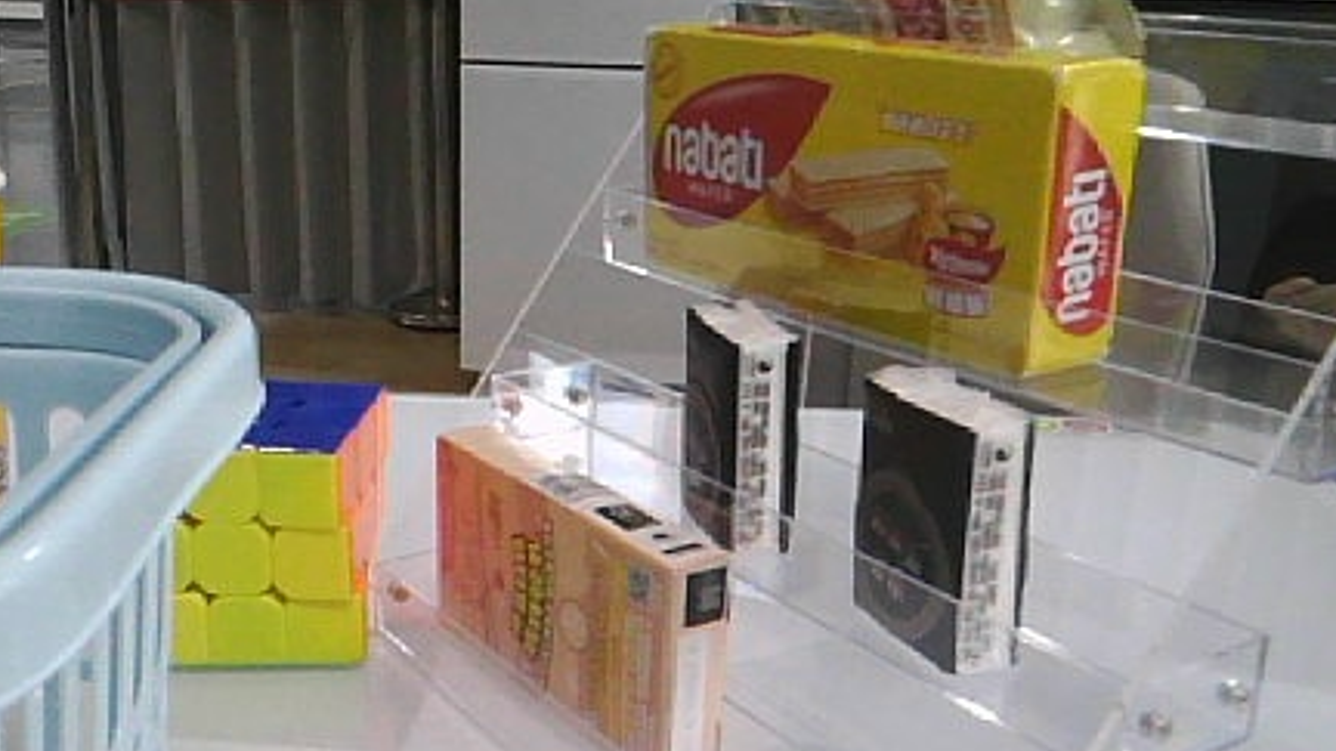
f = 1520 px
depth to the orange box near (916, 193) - 47 cm.
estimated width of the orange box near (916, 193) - 9 cm.
